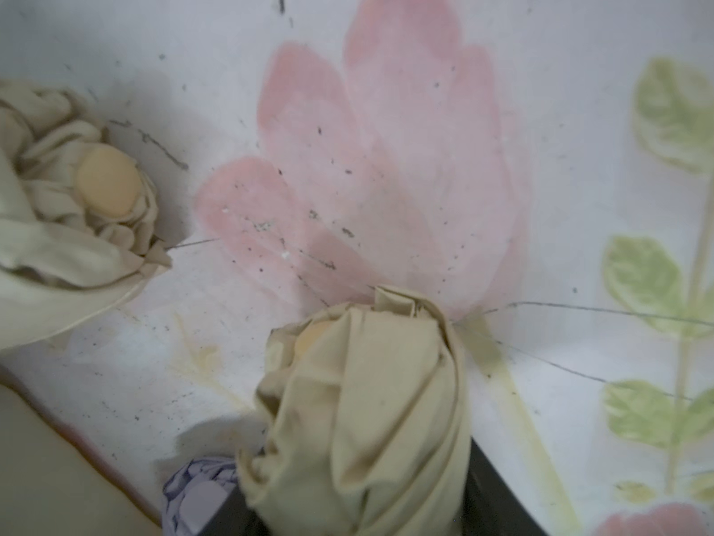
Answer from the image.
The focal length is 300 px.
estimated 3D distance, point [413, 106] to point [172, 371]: 0.138 m
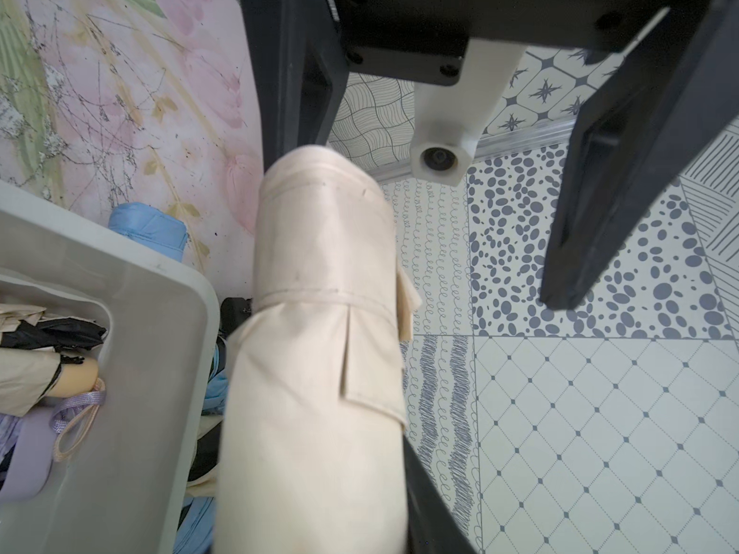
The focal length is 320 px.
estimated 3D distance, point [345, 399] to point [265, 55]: 0.092 m
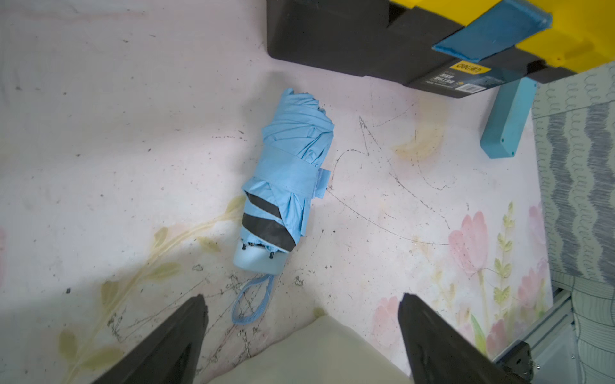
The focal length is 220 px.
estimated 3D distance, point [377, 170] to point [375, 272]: 0.133 m
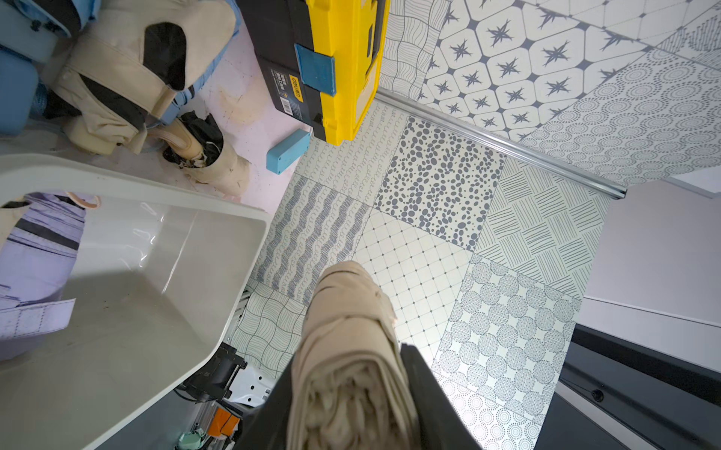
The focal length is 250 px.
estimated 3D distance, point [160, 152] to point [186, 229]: 0.105 m
